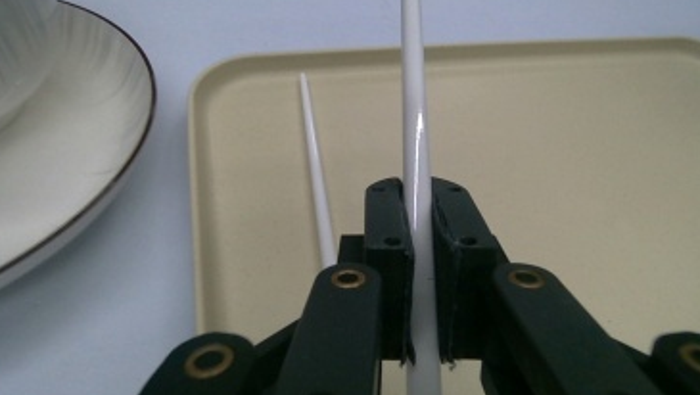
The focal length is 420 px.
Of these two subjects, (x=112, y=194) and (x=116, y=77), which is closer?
(x=112, y=194)

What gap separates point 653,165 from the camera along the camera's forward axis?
22.3 centimetres

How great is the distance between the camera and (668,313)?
16.8 cm

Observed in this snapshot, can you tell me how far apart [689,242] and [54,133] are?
0.297 m

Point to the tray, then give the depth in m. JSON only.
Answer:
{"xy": [587, 152], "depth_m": 0.224}

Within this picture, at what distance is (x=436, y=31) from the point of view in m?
0.287

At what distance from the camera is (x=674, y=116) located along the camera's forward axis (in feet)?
0.833

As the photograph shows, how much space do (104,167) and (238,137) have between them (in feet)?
0.189

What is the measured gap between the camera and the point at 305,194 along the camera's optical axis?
18.6cm

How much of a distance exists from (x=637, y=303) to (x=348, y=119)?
0.158 meters

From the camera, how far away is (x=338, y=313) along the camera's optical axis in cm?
6.2

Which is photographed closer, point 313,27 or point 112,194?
point 112,194

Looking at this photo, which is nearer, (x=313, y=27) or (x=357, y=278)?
(x=357, y=278)

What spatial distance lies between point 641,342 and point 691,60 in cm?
25.6

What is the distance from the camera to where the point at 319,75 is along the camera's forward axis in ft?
0.781

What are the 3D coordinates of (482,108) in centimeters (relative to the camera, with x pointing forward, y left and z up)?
(23.8, -7.7, 5.2)

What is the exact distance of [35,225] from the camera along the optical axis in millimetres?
159

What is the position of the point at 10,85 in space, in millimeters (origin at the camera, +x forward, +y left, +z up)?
(154, 122, 40)
